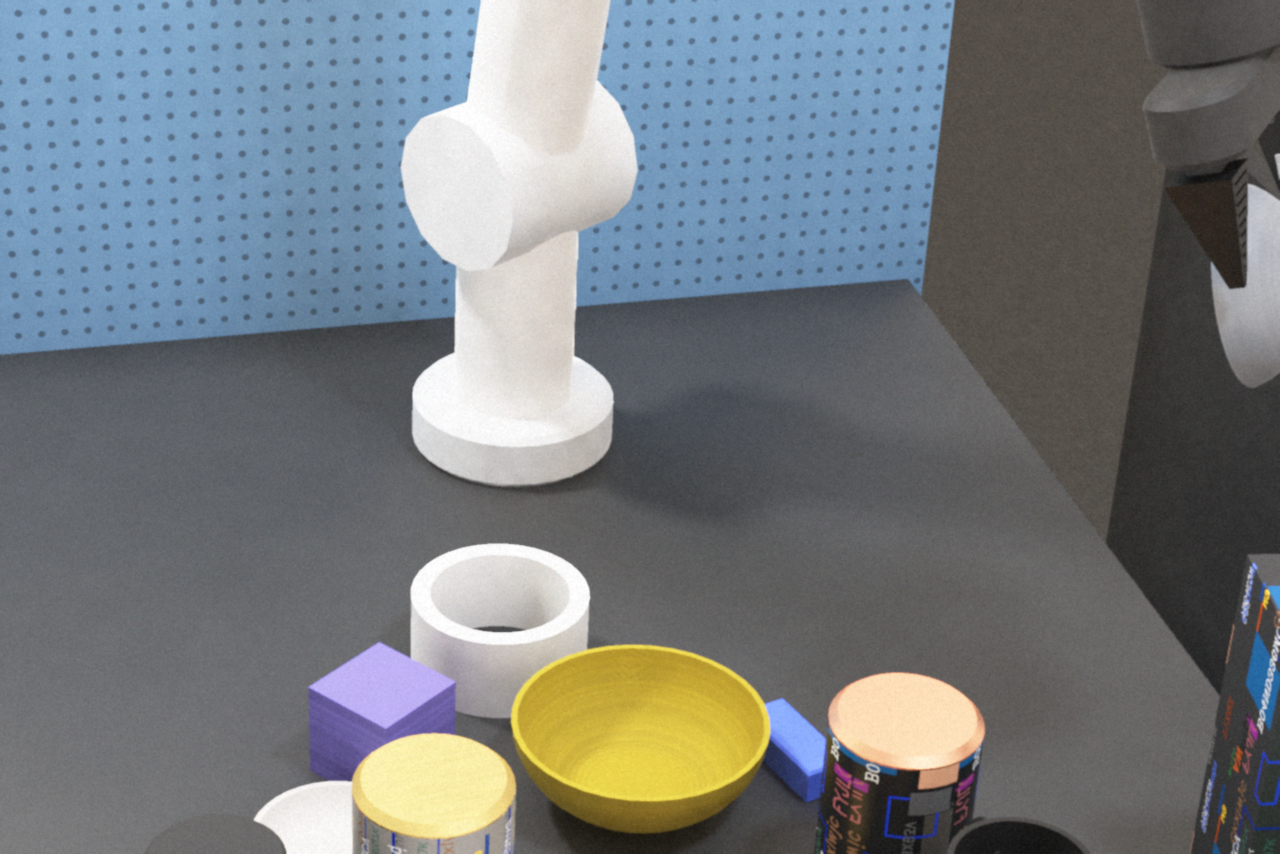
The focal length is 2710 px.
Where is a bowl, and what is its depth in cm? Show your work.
Position in the image: (640, 736)
Opposite edges: (514, 739), (768, 739)
Size in the image = 768 − 514 = 254 px
True size ≈ 12.9 cm
Depth = focal length × true size / size in the image = 2710 × 12.9 / 254 = 137.6 cm
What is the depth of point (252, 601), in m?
1.53
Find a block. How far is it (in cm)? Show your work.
Position in the image: (374, 709)
Opposite edges: (309, 737), (444, 676)
Size in the image = √((444 − 309)² + (737 − 676)²) = 148 px
True size ≈ 7.6 cm
Depth = focal length × true size / size in the image = 2710 × 7.6 / 148 = 139.2 cm
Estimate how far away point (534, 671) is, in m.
1.44
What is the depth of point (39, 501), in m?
1.61
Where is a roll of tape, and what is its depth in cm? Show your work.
Position in the image: (496, 601)
Opposite edges: (411, 631), (587, 631)
Size in the image = 587 − 411 = 176 px
True size ≈ 9.4 cm
Depth = focal length × true size / size in the image = 2710 × 9.4 / 176 = 144.7 cm
